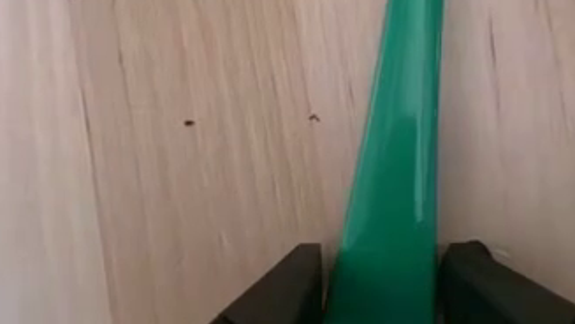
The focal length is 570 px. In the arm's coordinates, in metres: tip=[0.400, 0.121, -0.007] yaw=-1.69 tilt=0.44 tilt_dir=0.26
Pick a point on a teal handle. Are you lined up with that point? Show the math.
Teal handle: at (382, 291)
Spot straight below the gripper: (381, 273)
Offset right in the picture ≈ 0.000 m
Offset up in the picture ≈ -0.002 m
Picture right, in the arm's axes = (cos(yaw), sin(yaw)) = (cos(-1.69), sin(-1.69)) = (-0.119, -0.993)
Picture up, in the arm's axes = (-sin(yaw), cos(yaw)) = (0.993, -0.119)
Move = offset right × picture right + offset up × picture up = 0.000 × (-0.119, -0.993) + (-0.002) × (0.993, -0.119) = (-0.002, 0.000) m
Goal = tip + move = (0.400, 0.121) + (-0.002, 0.000) = (0.398, 0.121) m
Distance to move = √((-0.002)² + 0.000²) = 0.002 m
Lined up (within 0.02 m)? 0.002 < 0.02, so yes
